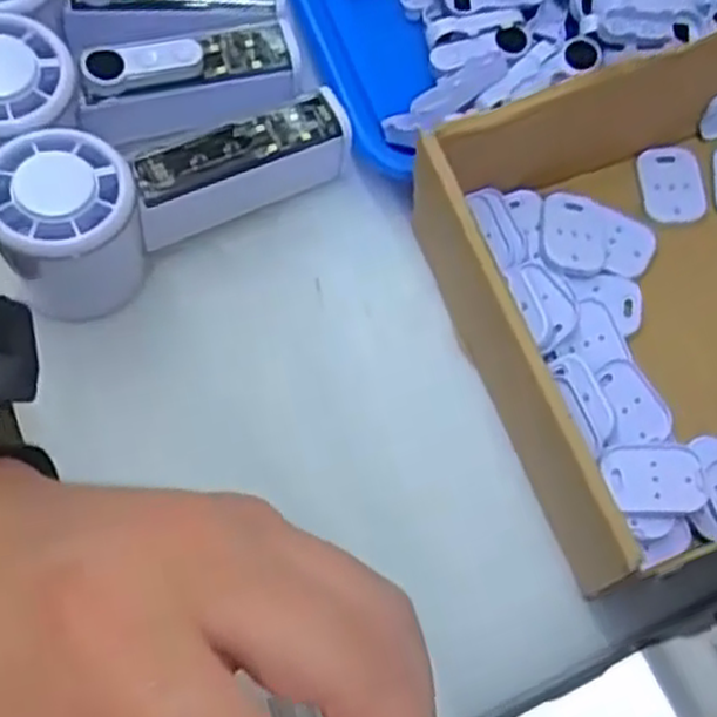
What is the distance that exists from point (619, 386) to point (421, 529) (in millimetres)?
101

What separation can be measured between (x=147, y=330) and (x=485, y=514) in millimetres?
167

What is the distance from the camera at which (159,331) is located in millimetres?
394

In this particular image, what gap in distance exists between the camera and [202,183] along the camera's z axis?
372 millimetres

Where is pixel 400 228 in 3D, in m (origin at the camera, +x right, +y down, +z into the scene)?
(0.019, -0.057, 0.393)

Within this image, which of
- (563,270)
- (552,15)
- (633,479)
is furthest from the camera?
(552,15)

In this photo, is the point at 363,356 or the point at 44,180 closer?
the point at 44,180

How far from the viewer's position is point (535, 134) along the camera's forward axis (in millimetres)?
372

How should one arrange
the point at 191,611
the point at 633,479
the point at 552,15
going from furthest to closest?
the point at 552,15, the point at 633,479, the point at 191,611

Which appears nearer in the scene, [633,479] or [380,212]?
[633,479]

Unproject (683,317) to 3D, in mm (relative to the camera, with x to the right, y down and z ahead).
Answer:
(245, -31, 662)

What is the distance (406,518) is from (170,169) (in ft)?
0.570

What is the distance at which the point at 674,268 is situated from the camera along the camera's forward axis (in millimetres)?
654

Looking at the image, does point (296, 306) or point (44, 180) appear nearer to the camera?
point (44, 180)

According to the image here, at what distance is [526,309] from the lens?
0.367 m

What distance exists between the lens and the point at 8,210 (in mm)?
338

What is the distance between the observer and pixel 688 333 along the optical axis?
0.663 m

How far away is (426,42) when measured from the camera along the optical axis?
17.07 inches

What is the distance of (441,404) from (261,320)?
0.088 meters

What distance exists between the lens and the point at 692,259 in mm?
647

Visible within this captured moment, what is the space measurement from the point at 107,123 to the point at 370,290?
13.3 cm

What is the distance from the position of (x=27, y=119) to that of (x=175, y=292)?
0.090 m

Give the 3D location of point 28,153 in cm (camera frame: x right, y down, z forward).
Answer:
(-12.6, -7.9, 35.0)
